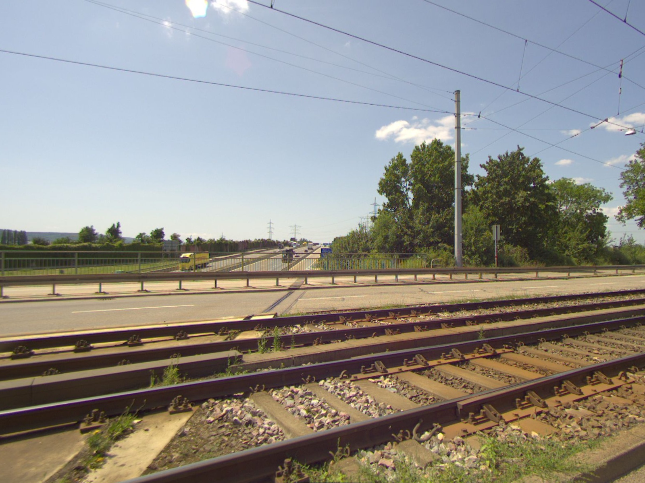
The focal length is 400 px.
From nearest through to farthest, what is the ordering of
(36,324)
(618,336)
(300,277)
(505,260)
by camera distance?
1. (618,336)
2. (36,324)
3. (300,277)
4. (505,260)

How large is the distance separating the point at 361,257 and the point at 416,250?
15.1 feet

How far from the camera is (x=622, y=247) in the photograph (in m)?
46.7

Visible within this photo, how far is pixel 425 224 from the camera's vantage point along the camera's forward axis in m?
30.4

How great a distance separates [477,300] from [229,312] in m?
7.11

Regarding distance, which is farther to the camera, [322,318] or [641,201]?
[641,201]

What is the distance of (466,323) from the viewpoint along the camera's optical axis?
7.65 meters

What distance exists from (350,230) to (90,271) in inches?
763

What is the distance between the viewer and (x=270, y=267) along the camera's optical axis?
68.1 ft

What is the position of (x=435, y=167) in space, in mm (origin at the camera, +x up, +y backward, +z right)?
(5718, -31709, 9053)

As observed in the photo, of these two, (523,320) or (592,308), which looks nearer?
(523,320)

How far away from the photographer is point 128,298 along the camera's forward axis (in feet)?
44.4

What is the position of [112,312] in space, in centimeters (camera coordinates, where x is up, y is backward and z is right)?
(-169, -992, -519)

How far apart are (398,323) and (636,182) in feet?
217

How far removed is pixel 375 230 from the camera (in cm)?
3136

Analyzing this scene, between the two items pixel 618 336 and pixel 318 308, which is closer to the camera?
pixel 618 336

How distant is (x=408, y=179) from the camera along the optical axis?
33.4 m

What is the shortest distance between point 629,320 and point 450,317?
3.57 metres

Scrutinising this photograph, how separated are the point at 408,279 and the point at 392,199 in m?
14.2

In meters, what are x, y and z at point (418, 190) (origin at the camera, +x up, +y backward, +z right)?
(4.01, -32.66, 7.95)

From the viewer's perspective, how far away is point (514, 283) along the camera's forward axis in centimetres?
2078

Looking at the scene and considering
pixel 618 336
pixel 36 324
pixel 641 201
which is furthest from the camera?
pixel 641 201

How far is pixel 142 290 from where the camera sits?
48.1 ft
